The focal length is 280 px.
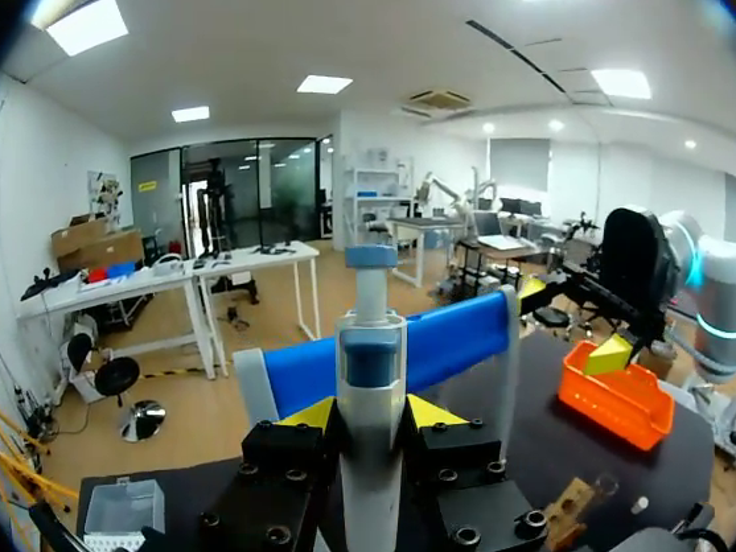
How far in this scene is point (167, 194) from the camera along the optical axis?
4263 mm

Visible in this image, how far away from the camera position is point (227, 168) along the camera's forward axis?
15.566 feet

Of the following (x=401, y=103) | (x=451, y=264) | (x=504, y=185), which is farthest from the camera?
(x=504, y=185)

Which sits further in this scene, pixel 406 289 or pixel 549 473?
pixel 406 289

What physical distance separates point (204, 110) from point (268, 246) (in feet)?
10.584

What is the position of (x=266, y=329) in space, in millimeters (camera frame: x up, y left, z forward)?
(-458, 885, 2297)

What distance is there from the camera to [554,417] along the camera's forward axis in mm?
403

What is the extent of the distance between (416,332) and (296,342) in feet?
6.629

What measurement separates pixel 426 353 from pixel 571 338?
8.208ft

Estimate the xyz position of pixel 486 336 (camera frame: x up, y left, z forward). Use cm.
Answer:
(-6.4, -12.8, 27.9)

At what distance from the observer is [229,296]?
3.003m

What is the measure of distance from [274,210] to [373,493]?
5.862m

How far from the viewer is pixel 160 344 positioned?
163.7cm

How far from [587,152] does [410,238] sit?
12.634 feet

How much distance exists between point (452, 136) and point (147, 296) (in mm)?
6226

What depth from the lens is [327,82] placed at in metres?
2.915

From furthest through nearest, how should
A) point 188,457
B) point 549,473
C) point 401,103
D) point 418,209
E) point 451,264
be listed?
point 418,209, point 401,103, point 451,264, point 188,457, point 549,473

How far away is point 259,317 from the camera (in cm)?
250.3

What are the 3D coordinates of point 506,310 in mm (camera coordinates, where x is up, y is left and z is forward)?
(-39, -161, 297)

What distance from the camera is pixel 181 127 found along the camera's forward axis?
378.5cm

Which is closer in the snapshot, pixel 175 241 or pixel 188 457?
pixel 188 457

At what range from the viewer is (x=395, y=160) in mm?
4843

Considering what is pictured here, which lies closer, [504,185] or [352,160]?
[352,160]
